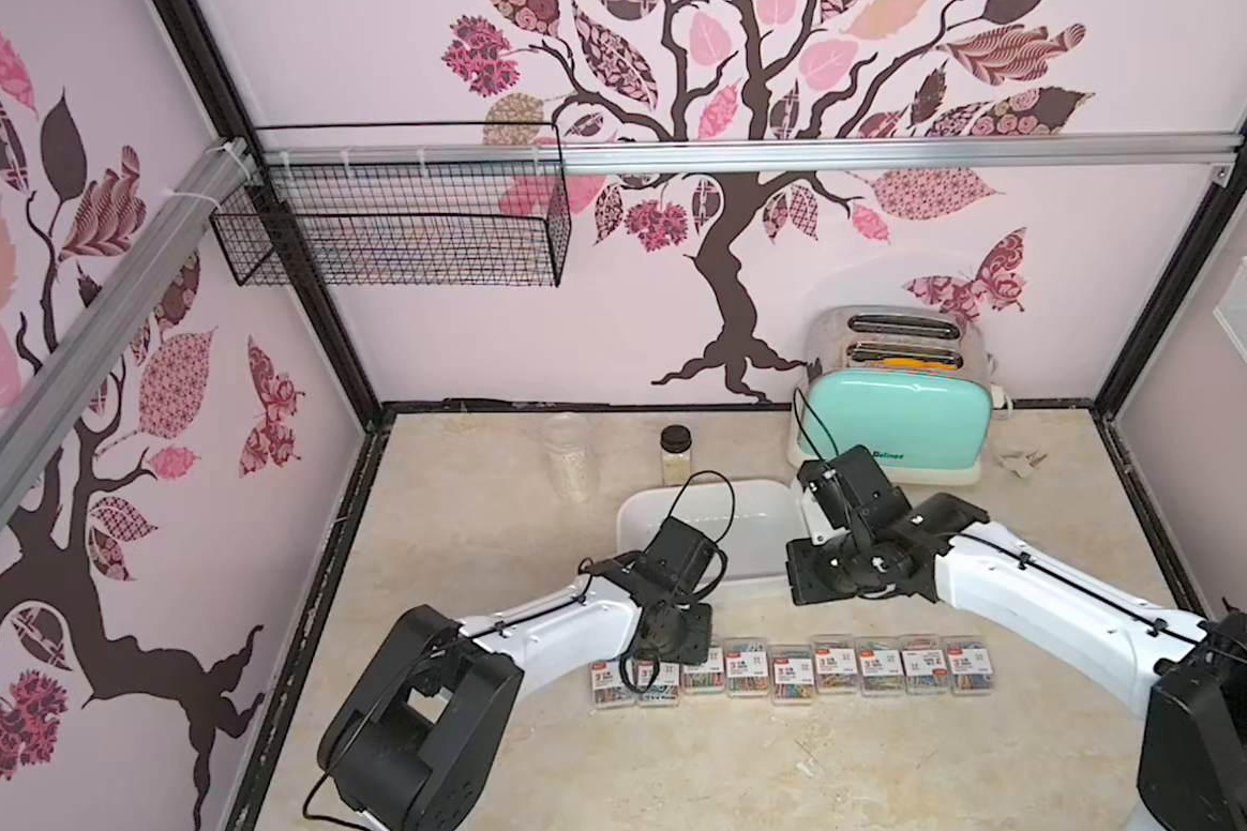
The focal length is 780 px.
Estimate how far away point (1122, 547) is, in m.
1.066
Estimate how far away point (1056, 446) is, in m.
1.194
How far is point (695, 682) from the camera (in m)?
0.929
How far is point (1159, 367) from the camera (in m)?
1.173
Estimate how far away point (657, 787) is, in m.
0.866
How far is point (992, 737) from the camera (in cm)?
90.2
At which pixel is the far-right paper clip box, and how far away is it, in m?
(836, 655), 0.936 m
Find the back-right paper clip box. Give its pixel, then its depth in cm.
(881, 659), 93.5 cm
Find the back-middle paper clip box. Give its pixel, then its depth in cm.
(926, 662), 93.2 cm
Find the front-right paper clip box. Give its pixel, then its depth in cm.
(972, 670), 92.5 cm
